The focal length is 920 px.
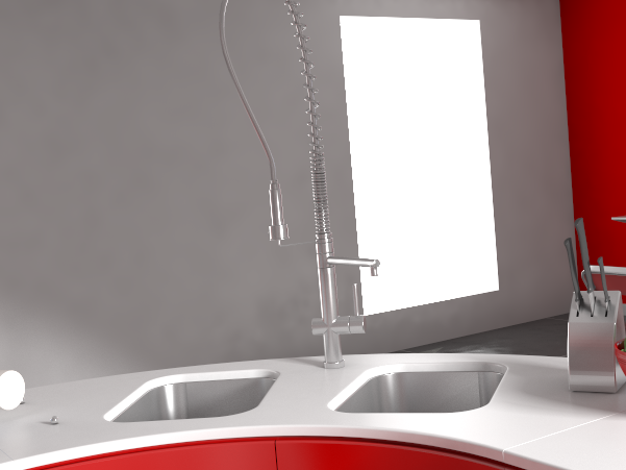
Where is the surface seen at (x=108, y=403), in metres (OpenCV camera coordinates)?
(-0.43, 0.36, 1.98)

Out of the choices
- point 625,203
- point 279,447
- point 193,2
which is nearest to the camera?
point 279,447

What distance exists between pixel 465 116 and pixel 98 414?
582 cm

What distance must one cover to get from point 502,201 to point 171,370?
17.4 feet

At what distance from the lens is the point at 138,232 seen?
5632 mm

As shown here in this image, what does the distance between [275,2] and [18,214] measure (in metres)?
2.17

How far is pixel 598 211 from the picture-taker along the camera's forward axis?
7414 mm

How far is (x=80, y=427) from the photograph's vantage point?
1.80m

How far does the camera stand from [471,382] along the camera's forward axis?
207 centimetres

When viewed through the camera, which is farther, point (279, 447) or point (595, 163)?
point (595, 163)

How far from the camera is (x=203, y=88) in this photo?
5.85 meters

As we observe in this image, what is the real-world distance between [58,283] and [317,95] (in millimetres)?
2139

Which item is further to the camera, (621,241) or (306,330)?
(621,241)

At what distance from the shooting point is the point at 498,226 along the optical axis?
7194mm

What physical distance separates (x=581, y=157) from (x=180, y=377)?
19.5ft

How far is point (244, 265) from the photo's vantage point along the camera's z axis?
6.02m

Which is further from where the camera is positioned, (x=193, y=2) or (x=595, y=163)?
(x=595, y=163)

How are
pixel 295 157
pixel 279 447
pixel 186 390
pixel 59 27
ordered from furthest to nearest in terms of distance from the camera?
pixel 295 157
pixel 59 27
pixel 186 390
pixel 279 447

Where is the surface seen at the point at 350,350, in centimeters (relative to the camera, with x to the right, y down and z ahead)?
(26, 81, 646)

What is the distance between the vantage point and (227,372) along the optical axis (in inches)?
86.9

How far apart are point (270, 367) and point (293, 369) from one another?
7 centimetres

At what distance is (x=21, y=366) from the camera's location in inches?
208

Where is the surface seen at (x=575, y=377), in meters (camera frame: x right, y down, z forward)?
(0.49, 0.27, 1.73)
